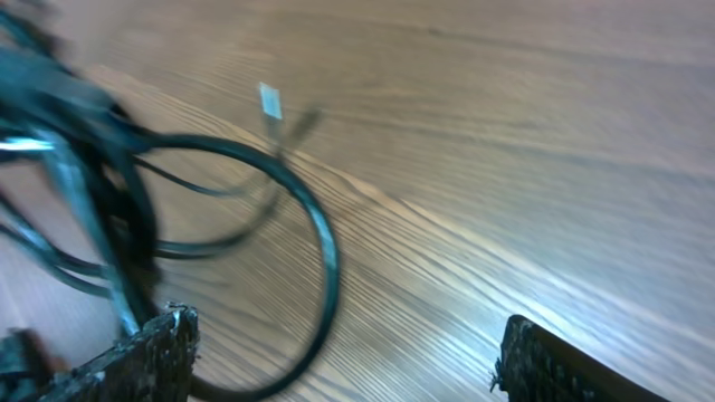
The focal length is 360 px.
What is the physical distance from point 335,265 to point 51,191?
0.542 meters

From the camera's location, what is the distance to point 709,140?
27.6cm

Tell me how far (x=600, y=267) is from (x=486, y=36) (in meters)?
0.269

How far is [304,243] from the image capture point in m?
0.369

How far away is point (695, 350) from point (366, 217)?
0.831ft

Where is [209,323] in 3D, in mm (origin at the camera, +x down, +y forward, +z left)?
(127, 370, 149)

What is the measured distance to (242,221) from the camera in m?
0.411

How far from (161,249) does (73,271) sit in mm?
157

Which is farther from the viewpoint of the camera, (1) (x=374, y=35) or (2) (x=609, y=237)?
(1) (x=374, y=35)

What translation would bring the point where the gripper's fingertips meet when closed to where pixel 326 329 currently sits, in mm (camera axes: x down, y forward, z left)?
(82, 227, 24)

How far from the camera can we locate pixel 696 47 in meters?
0.310

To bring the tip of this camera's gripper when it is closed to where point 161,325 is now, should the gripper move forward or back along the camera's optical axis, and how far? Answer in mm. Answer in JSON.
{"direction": "back", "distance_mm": 17}

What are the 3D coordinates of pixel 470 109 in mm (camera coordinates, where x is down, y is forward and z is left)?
(-90, 365, -117)

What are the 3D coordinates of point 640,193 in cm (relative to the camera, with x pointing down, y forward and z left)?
(-0.4, 27.8, -22.2)

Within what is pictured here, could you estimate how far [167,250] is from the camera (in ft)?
1.428

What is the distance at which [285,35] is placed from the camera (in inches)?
21.20

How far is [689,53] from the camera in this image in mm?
310

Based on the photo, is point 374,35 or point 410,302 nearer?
point 410,302

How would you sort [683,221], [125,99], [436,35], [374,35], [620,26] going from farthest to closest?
[125,99] → [374,35] → [436,35] → [620,26] → [683,221]

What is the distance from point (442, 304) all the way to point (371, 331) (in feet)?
0.212

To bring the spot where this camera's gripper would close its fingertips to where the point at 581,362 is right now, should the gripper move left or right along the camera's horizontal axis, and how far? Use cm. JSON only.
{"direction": "right", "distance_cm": 4.3}

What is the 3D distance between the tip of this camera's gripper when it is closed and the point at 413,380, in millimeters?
218

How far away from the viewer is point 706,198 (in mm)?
261

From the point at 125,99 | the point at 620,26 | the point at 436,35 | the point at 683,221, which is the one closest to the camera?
the point at 683,221

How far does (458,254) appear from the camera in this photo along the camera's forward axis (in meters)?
0.309

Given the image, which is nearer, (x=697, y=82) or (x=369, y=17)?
(x=697, y=82)

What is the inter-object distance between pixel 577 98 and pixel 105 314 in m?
0.560
